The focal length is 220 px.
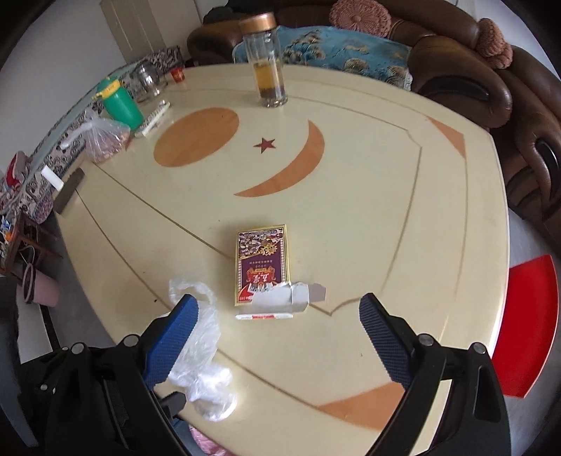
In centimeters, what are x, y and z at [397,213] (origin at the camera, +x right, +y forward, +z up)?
(16.2, 25.7, 3.2)

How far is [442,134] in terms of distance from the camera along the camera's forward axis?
0.31m

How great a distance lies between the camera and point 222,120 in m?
0.40

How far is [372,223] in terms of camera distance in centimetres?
25.7

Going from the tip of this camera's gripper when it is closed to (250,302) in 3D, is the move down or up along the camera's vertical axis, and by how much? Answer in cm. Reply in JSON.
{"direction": "down", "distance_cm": 3.1}

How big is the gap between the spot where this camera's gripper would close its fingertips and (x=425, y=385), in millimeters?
97

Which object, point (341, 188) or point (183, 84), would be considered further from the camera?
point (183, 84)

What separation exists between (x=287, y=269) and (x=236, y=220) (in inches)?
4.16

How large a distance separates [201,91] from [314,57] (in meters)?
0.59

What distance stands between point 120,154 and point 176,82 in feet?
1.30

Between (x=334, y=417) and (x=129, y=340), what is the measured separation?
0.22 meters

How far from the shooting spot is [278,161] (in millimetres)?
323

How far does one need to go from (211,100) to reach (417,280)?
1.899 ft

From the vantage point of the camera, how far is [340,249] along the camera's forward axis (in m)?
0.25

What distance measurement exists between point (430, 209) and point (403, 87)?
731mm

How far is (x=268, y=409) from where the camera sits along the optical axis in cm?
18.2

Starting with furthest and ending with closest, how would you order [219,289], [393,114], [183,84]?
[183,84] → [393,114] → [219,289]

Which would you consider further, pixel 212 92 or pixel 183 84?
pixel 183 84

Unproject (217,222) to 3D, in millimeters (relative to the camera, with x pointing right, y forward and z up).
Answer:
(-83, 290, 20)

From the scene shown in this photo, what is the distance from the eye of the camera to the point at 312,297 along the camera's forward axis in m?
0.23

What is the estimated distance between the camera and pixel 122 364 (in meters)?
0.05

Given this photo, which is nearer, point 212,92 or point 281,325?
point 281,325

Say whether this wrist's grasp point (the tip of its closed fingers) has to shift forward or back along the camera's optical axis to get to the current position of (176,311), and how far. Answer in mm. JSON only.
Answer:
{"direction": "back", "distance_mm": 36}

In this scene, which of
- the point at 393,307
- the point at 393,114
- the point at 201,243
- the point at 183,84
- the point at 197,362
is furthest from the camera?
the point at 183,84

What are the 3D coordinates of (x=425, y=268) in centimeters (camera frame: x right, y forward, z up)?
(18.4, 22.1, -3.9)

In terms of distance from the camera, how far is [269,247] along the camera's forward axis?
0.24 metres

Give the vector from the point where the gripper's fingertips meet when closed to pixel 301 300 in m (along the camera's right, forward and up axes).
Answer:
(0.024, 0.095, -0.031)
